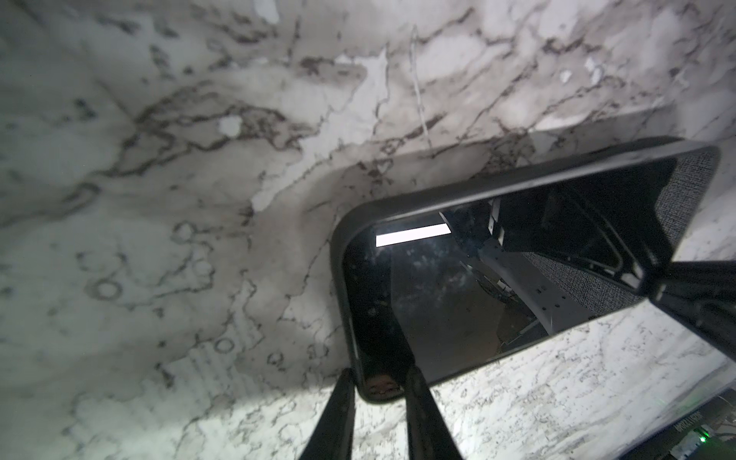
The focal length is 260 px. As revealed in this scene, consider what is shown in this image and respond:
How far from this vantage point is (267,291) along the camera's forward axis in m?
0.07

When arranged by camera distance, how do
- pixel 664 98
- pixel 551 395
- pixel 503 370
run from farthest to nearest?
1. pixel 551 395
2. pixel 503 370
3. pixel 664 98

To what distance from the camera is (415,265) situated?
0.249 ft

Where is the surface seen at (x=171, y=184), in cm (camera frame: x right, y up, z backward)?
(-4.7, 1.1, -5.8)

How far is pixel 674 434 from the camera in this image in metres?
0.28

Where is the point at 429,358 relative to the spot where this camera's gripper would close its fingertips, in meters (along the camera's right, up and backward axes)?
(0.020, 0.009, 0.000)

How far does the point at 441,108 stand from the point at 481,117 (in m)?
0.01

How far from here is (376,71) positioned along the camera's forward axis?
0.209 feet

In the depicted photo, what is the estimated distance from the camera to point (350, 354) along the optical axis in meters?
0.08

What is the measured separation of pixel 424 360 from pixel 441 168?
0.209 ft

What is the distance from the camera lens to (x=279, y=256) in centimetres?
7.3

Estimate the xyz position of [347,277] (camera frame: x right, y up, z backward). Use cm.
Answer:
(-0.8, -1.1, -7.1)

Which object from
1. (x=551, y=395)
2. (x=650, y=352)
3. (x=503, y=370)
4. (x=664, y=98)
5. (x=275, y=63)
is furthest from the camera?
(x=650, y=352)

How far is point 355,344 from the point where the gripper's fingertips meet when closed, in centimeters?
2.3

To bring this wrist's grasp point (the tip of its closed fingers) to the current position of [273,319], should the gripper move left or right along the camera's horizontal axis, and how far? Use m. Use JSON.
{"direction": "left", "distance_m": 0.032}

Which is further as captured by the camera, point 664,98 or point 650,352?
point 650,352

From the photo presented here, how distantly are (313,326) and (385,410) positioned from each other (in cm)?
5.7

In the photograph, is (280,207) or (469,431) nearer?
(280,207)

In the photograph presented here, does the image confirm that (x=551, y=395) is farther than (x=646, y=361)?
No

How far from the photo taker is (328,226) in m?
0.07

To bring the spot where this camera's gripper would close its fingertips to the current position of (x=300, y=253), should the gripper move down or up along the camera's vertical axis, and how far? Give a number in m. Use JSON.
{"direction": "up", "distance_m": 0.046}

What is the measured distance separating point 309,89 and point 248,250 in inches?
1.64

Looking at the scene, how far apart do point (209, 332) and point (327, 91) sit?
0.230ft

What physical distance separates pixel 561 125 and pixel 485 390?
0.395 feet

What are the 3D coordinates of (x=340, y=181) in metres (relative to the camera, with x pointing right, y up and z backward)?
(-0.010, 0.014, -0.071)

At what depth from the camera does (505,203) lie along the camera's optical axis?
0.08 m

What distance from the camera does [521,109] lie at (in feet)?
0.27
